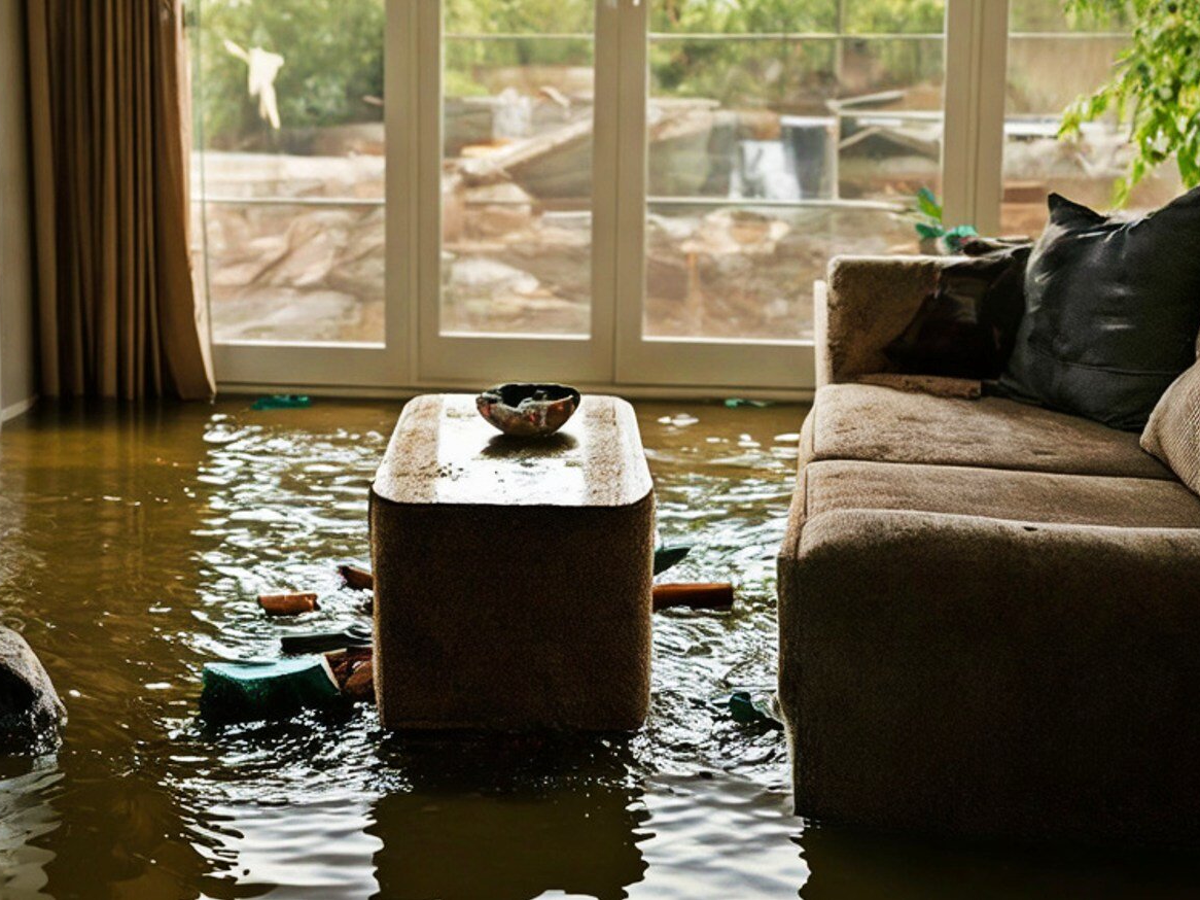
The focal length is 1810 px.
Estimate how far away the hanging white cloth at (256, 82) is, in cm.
604.3
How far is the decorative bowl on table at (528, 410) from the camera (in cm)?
339.5
